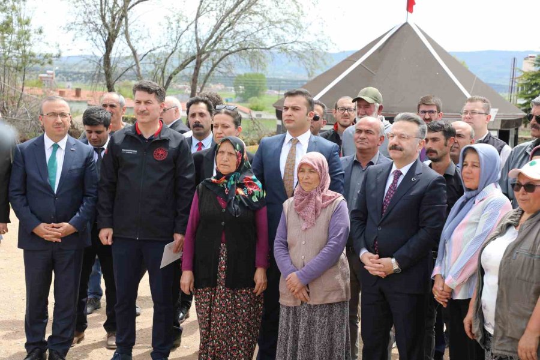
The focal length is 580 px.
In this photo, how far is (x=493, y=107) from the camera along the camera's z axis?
10641mm

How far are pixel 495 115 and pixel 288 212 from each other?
23.4ft

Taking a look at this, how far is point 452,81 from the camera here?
35.9 ft

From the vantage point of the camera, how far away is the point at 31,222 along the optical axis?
4.68 metres

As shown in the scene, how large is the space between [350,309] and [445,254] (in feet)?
3.93

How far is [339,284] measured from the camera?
421cm

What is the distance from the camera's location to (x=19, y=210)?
475cm

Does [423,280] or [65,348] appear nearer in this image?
[423,280]

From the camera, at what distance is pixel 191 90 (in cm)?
2073

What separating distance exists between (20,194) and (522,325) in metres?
3.84

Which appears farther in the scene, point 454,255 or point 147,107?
point 147,107

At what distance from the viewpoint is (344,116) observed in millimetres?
6727

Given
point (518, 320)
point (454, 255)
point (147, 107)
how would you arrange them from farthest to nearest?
point (147, 107) → point (454, 255) → point (518, 320)

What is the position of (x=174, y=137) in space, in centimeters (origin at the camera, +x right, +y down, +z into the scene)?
(-78, -35, 480)

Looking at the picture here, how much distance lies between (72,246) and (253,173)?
1.64 m

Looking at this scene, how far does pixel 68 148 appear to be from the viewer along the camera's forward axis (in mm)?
4918

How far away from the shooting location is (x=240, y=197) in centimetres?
438

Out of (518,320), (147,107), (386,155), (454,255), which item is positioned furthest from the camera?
(386,155)

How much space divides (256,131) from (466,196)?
1903 cm

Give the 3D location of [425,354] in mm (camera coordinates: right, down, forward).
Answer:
(1230, 1377, 4617)

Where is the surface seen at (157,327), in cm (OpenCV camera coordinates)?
(-92, 121, 479)

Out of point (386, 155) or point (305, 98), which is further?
point (386, 155)

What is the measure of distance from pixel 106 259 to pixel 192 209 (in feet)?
5.07
